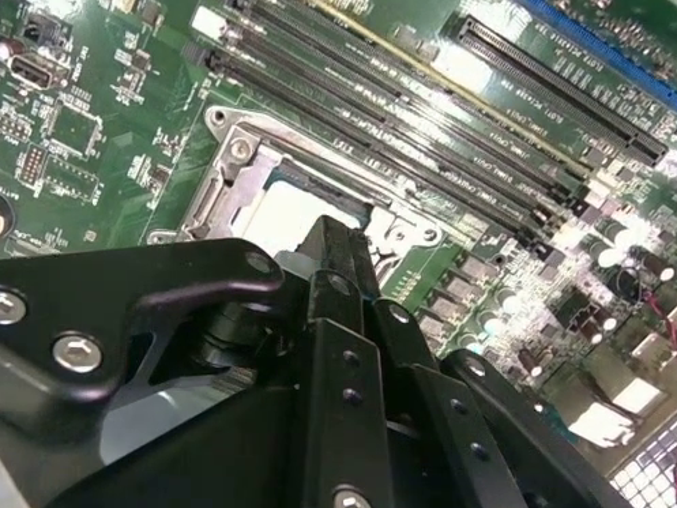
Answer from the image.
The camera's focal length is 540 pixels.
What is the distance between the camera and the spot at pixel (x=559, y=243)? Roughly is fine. About 209mm.
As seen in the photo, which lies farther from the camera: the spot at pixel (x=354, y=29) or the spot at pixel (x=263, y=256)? The spot at pixel (x=354, y=29).
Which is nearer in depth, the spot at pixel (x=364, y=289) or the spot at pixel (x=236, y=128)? The spot at pixel (x=364, y=289).
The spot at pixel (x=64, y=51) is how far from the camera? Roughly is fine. About 186mm.
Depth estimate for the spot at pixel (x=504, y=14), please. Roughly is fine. About 193mm.
